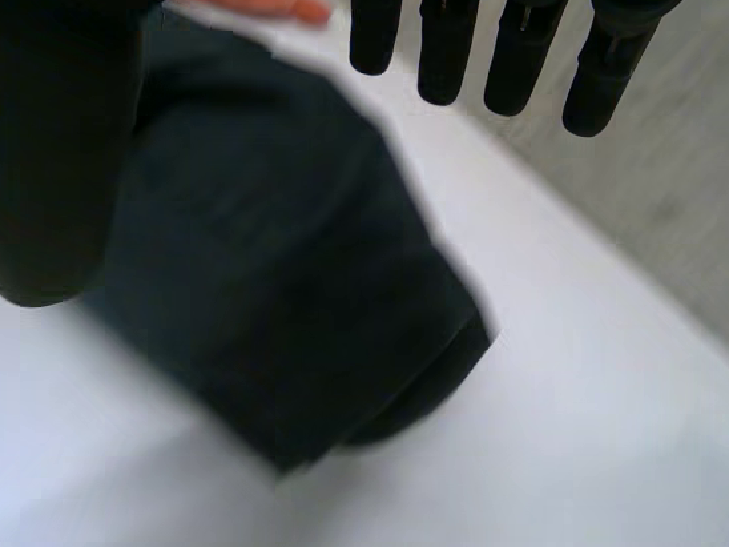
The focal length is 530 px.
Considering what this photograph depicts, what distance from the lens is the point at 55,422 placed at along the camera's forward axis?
21.5 centimetres

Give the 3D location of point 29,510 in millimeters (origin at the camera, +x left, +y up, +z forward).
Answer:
(125, -88, 193)

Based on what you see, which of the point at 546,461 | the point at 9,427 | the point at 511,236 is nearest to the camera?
the point at 9,427

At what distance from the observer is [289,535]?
223 millimetres

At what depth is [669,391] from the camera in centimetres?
42.1

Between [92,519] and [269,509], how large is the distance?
0.069 m

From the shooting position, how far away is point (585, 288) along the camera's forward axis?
48.1 centimetres

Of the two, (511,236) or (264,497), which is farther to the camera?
(511,236)

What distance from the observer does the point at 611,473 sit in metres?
0.326

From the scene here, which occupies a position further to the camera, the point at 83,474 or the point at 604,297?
the point at 604,297

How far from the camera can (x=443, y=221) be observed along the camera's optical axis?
45.4cm

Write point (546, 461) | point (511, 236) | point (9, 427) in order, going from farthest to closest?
point (511, 236) → point (546, 461) → point (9, 427)

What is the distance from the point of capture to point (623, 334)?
45.1cm

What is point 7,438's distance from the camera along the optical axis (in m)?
0.204

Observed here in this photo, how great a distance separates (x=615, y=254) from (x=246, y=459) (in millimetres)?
476

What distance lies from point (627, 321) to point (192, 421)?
0.392 metres

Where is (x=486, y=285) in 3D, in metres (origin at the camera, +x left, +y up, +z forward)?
(-0.094, -0.009, 0.409)

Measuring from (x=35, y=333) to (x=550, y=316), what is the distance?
1.150 feet

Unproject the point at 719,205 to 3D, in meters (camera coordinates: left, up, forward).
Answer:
(-0.347, 0.067, 0.513)

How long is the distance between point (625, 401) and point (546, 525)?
14.7cm

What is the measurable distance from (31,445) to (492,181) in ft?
1.546

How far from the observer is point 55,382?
224mm

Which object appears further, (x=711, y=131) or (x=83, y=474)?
(x=711, y=131)
